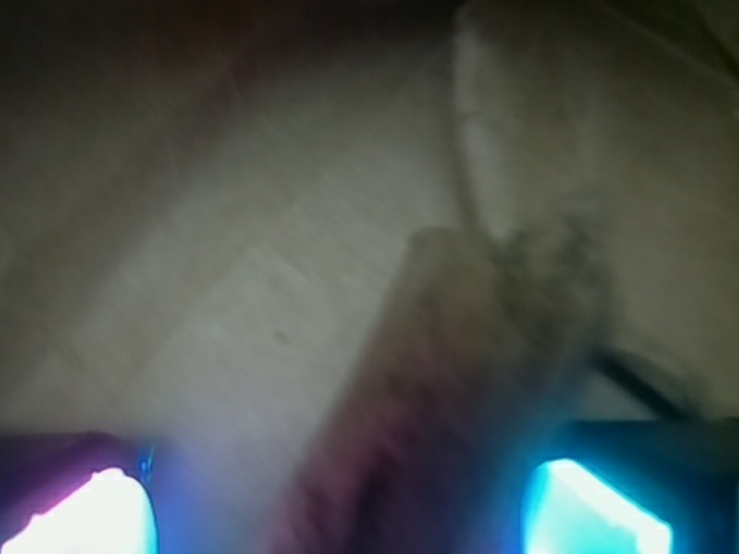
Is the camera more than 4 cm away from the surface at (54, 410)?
Yes.
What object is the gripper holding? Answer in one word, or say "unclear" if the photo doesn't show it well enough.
Unclear
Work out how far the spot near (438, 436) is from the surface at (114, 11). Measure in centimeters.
Approx. 7.3 cm.
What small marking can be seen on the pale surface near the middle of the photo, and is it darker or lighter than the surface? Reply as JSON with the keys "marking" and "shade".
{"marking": "speck", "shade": "darker"}
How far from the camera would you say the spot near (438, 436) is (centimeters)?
Approx. 6.5 cm.
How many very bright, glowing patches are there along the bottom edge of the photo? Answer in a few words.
Two glowing patches
